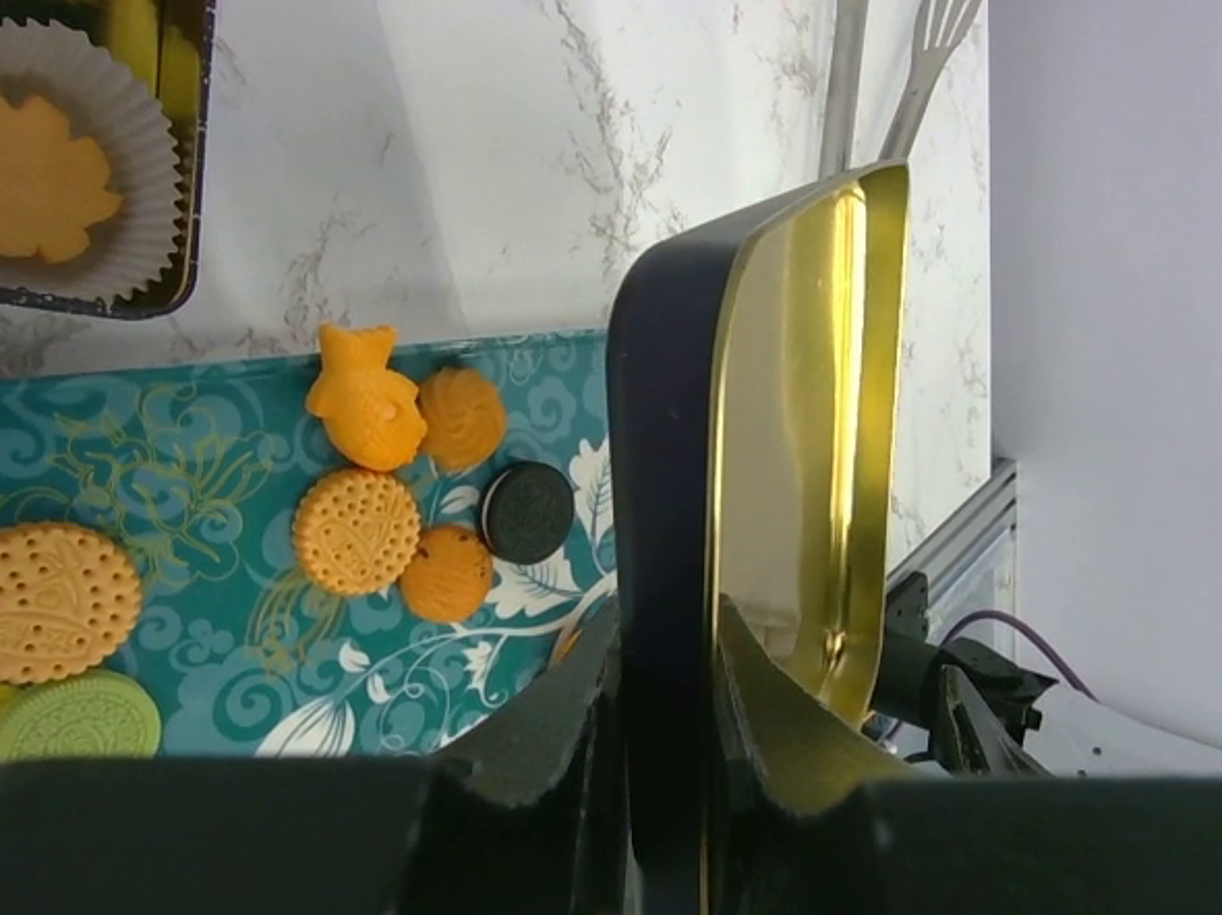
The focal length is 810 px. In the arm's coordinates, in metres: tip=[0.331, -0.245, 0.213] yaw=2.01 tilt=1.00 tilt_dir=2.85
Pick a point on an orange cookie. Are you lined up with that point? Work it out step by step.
Orange cookie: at (52, 174)
Going straight down, the gripper lands at: (265, 474)
Offset right in the image ~ -0.052 m
Offset up in the image ~ 0.091 m
Image right, in the arm's axes = (cos(yaw), sin(yaw)) = (cos(2.01), sin(2.01)) = (-0.425, 0.905)
Image up, in the arm's axes = (-sin(yaw), cos(yaw)) = (-0.905, -0.425)
Move = offset right * image right + offset up * image up = -0.052 * (-0.425, 0.905) + 0.091 * (-0.905, -0.425) = (-0.060, -0.086) m
Goal = tip + move = (0.331, -0.245) + (-0.060, -0.086) = (0.271, -0.331) m
Length of the move = sqrt((-0.060)**2 + (-0.086)**2) = 0.105 m
Lined up (within 0.02 m)? 0.105 >= 0.02, so no
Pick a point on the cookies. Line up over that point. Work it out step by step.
Cookies: at (375, 528)
Going straight down, the gripper lands at: (265, 474)
Offset right in the image ~ 0.034 m
Offset up in the image ~ -0.025 m
Image right, in the arm's axes = (cos(yaw), sin(yaw)) = (cos(2.01), sin(2.01)) = (-0.425, 0.905)
Image up, in the arm's axes = (-sin(yaw), cos(yaw)) = (-0.905, -0.425)
Move = offset right * image right + offset up * image up = 0.034 * (-0.425, 0.905) + (-0.025) * (-0.905, -0.425) = (0.008, 0.041) m
Goal = tip + move = (0.331, -0.245) + (0.008, 0.041) = (0.339, -0.204) m
Length of the move = sqrt(0.008**2 + 0.041**2) = 0.042 m
Lined up already (within 0.02 m)? 0.042 >= 0.02, so no
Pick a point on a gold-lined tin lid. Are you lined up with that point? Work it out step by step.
Gold-lined tin lid: at (808, 435)
Going straight down, the gripper lands at: (265, 474)
Offset right in the image ~ 0.086 m
Offset up in the image ~ 0.019 m
Image right, in the arm's axes = (cos(yaw), sin(yaw)) = (cos(2.01), sin(2.01)) = (-0.425, 0.905)
Image up, in the arm's axes = (-sin(yaw), cos(yaw)) = (-0.905, -0.425)
Move = offset right * image right + offset up * image up = 0.086 * (-0.425, 0.905) + 0.019 * (-0.905, -0.425) = (-0.054, 0.070) m
Goal = tip + move = (0.331, -0.245) + (-0.054, 0.070) = (0.277, -0.175) m
Length of the move = sqrt((-0.054)**2 + 0.070**2) = 0.088 m
Lined up (within 0.02 m)? 0.088 >= 0.02, so no
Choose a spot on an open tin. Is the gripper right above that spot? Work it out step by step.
Open tin: at (127, 307)
Going straight down, the gripper lands at: (265, 474)
Offset right in the image ~ -0.046 m
Offset up in the image ~ 0.055 m
Image right, in the arm's axes = (cos(yaw), sin(yaw)) = (cos(2.01), sin(2.01)) = (-0.425, 0.905)
Image up, in the arm's axes = (-sin(yaw), cos(yaw)) = (-0.905, -0.425)
Move = offset right * image right + offset up * image up = -0.046 * (-0.425, 0.905) + 0.055 * (-0.905, -0.425) = (-0.030, -0.065) m
Goal = tip + move = (0.331, -0.245) + (-0.030, -0.065) = (0.301, -0.310) m
Length of the move = sqrt((-0.030)**2 + (-0.065)**2) = 0.072 m
Lined up (within 0.02 m)? 0.072 >= 0.02, so no
